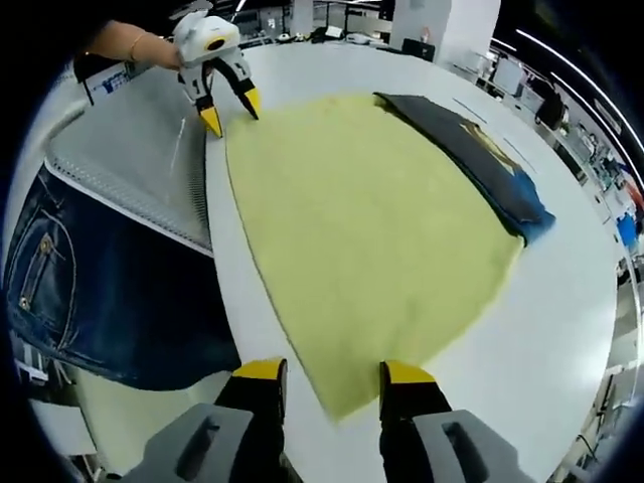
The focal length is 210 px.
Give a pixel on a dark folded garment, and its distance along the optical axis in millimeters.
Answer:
(473, 151), 233 millimeters

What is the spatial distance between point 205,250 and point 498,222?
0.298m

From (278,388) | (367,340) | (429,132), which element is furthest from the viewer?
(429,132)

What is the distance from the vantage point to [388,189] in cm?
18.3

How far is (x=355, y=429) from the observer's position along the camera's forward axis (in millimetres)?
102

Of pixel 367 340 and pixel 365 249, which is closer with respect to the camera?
pixel 367 340

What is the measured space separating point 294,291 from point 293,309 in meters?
0.012

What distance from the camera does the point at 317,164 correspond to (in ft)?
0.638

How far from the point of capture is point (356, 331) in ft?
0.425

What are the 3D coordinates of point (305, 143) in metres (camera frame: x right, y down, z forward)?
(-0.028, -0.132, 0.211)

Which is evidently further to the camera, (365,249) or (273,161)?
(273,161)

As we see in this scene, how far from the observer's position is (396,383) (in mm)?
83

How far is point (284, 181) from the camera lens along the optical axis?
183mm

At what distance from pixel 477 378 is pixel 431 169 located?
0.211 metres

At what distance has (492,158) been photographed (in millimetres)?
236

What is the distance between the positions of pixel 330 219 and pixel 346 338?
0.090 meters

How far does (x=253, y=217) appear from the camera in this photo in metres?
0.164

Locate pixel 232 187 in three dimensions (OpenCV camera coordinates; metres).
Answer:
(-0.093, -0.070, 0.180)
